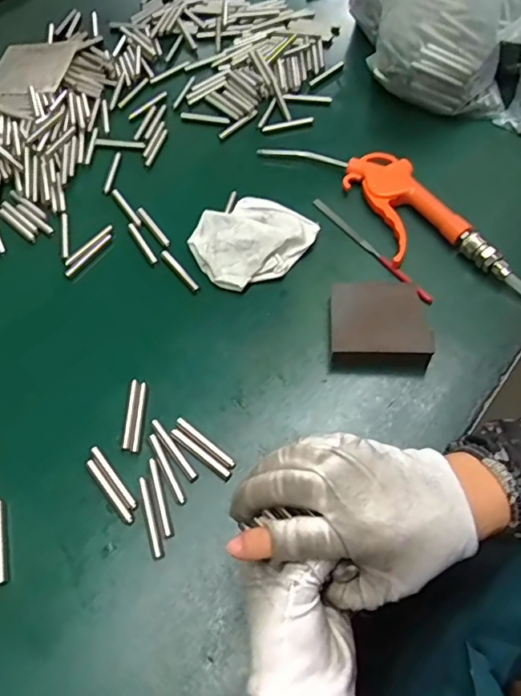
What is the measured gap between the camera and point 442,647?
0.322 m

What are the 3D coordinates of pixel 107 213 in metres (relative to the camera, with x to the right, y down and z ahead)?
(-0.157, -0.138, 0.528)

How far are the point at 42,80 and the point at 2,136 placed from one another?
107 millimetres

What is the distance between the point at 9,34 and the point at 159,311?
53.0 cm

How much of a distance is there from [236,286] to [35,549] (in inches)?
10.26

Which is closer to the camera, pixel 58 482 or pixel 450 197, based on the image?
pixel 58 482

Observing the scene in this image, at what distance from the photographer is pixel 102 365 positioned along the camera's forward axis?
0.451m

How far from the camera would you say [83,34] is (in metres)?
0.689

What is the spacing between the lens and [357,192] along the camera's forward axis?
0.530 m

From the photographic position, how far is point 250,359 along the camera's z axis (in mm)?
442

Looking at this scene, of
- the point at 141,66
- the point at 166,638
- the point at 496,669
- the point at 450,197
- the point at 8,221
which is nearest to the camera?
the point at 496,669

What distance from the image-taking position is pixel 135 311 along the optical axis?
473 millimetres

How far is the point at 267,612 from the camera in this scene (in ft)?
0.955

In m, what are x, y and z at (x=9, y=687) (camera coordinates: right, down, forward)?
(-0.161, 0.217, 0.344)

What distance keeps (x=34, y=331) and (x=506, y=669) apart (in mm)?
424

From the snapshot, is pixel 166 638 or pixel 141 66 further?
pixel 141 66

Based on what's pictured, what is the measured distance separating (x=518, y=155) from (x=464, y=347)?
303 millimetres

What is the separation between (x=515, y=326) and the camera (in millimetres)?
453

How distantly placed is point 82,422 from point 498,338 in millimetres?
360

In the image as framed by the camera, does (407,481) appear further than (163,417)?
No

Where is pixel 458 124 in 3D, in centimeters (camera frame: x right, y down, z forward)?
(23.0, -26.0, 59.1)

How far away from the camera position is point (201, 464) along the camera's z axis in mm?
402

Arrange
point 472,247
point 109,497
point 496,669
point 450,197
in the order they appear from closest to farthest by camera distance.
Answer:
point 496,669
point 109,497
point 472,247
point 450,197
